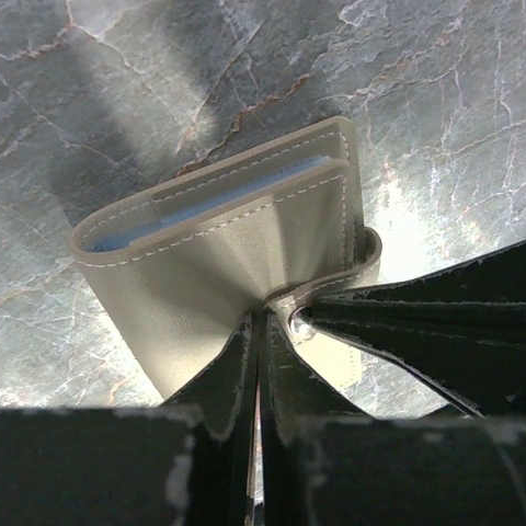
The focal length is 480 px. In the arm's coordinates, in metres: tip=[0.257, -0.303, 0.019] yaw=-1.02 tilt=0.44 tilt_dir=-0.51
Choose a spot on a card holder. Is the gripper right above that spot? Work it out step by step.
Card holder: at (241, 238)
Spot straight below the gripper: (241, 295)
Offset right in the image ≈ -0.004 m
Offset up in the image ≈ 0.033 m
Image right, in the arm's axes = (cos(yaw), sin(yaw)) = (cos(-1.02), sin(-1.02)) = (0.523, -0.852)
Image up, in the arm's axes = (-sin(yaw), cos(yaw)) = (0.852, 0.523)
Move = offset right · image right + offset up · image up = -0.004 · (0.523, -0.852) + 0.033 · (0.852, 0.523) = (0.026, 0.021) m
Goal = tip + move = (0.257, -0.303) + (0.026, 0.021) = (0.283, -0.282) m
Distance to move = √(0.026² + 0.021²) = 0.033 m
Lined up (within 0.02 m)? 0.033 ≥ 0.02, so no
